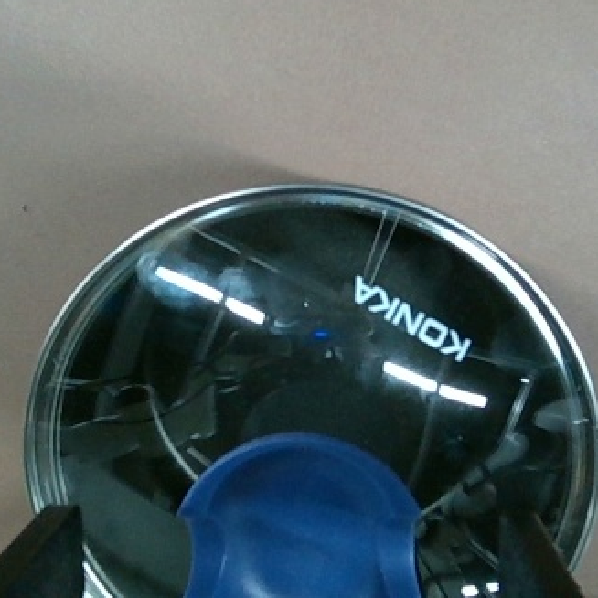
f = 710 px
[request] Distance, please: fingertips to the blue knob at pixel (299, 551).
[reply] 0.004 meters
